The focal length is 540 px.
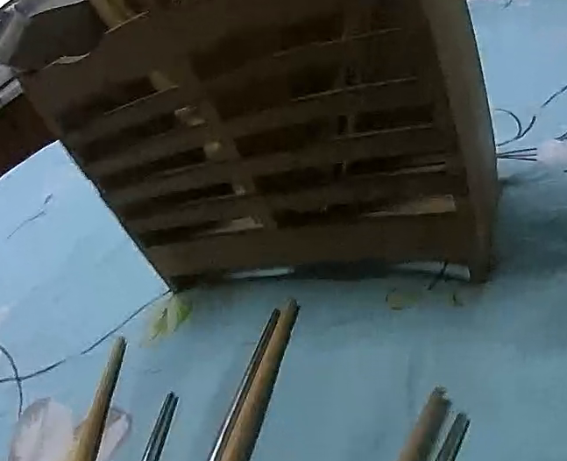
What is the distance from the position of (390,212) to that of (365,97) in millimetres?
42

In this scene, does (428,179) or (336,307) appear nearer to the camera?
(428,179)

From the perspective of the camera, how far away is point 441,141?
0.15 meters

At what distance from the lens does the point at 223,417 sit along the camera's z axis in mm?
168

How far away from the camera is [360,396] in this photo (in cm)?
15.3

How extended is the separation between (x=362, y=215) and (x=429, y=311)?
1.53 inches

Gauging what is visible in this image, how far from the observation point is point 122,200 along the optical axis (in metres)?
0.21

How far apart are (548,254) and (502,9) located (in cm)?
31.2

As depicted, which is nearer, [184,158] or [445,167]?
[445,167]

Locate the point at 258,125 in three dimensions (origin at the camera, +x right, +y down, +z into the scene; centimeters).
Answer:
(-0.8, -3.3, 16.8)

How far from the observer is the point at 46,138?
1423 millimetres

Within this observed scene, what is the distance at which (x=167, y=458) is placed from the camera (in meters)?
0.16

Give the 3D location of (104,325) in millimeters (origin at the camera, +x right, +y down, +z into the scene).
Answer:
(-85, 41, 244)

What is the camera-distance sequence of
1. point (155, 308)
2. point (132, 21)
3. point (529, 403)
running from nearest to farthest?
1. point (529, 403)
2. point (132, 21)
3. point (155, 308)

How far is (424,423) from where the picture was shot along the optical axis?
0.14 metres

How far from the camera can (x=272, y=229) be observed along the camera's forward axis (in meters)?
0.20

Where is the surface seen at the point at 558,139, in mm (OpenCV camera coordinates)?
(120, -48, 221)

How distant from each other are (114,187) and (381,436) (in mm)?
140

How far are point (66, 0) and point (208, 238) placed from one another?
1.93 metres

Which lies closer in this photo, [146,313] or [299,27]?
[299,27]

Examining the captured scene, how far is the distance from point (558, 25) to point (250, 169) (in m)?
0.29

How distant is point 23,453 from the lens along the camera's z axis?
0.20 meters

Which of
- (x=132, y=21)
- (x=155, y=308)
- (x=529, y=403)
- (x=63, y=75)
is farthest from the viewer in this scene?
(x=155, y=308)
